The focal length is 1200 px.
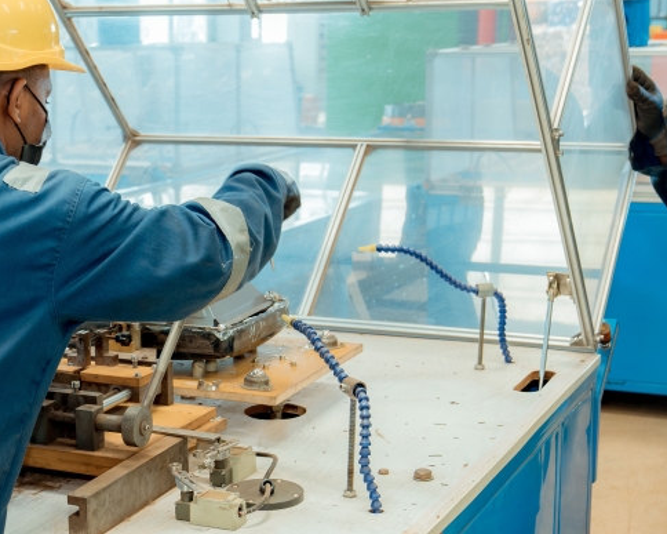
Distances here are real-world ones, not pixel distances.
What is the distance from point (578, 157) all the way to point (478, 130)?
28cm

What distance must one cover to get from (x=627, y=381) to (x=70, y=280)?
356 cm

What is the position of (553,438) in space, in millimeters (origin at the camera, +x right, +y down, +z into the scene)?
(370, 288, 2018)

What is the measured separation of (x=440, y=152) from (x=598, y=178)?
323 millimetres

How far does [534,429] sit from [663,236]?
8.88ft

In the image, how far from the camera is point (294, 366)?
1974 mm

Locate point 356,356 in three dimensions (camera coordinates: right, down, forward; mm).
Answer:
(42, 168, 2247)

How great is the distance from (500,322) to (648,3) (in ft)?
10.4

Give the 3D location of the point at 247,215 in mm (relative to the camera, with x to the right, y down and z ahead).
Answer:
(-111, -65, 1554)

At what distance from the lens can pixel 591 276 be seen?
2381mm

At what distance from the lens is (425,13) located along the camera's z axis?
226 centimetres

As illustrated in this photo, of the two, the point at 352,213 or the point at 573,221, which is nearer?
the point at 573,221

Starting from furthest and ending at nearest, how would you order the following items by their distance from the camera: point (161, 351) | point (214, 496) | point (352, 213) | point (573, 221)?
point (352, 213), point (573, 221), point (161, 351), point (214, 496)

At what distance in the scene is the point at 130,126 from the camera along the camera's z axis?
2.76 meters

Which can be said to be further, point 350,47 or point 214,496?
point 350,47

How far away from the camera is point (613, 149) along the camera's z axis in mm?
2442

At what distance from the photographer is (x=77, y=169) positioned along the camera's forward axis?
2812 mm

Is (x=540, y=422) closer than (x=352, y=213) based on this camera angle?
Yes

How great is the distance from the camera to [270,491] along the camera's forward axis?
5.05ft

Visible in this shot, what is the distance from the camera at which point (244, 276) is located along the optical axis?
153 centimetres

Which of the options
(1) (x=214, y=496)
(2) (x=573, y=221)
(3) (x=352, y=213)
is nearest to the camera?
(1) (x=214, y=496)

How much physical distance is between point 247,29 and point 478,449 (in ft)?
3.75

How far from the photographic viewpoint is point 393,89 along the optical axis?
8.27 feet
